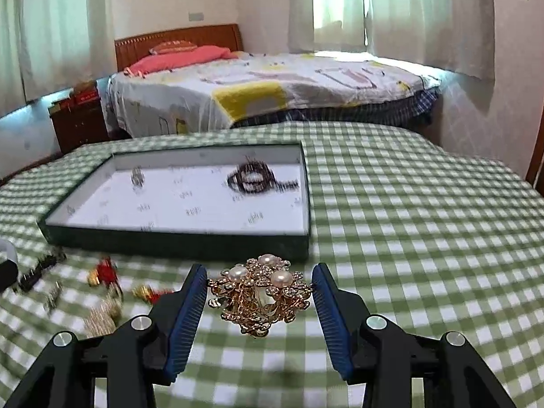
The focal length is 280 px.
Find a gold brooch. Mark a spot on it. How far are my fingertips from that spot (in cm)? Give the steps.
Where the fingertips would meet: pixel (263, 278), depth ≈ 12.9 cm
Gold brooch: pixel (259, 293), depth ≈ 11.3 cm
Ahead = object depth - fingertip depth = 11.3 - 12.9 = -1.6 cm
Right of the fingertips ≈ -0.2 cm
Down from the fingertips ≈ 0.2 cm
Distance = √(ahead² + right² + down²) = √((-1.6)² + (-0.2)² + 0.2²) = 1.6 cm
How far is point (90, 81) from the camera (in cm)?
182.5
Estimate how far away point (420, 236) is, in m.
0.26
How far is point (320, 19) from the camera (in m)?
1.71
